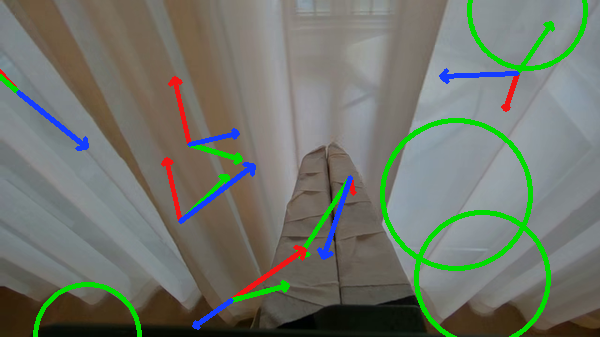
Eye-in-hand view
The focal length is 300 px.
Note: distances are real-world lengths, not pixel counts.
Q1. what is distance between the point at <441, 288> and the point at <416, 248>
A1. 23.1 cm

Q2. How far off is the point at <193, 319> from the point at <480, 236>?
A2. 100.9 cm

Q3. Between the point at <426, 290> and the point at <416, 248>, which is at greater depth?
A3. the point at <426, 290>

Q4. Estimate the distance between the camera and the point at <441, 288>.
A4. 96.5 cm

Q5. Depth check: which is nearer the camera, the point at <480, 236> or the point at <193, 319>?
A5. the point at <480, 236>

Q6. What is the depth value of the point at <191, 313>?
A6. 112.8 cm

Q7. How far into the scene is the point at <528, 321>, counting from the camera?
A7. 102.7 cm

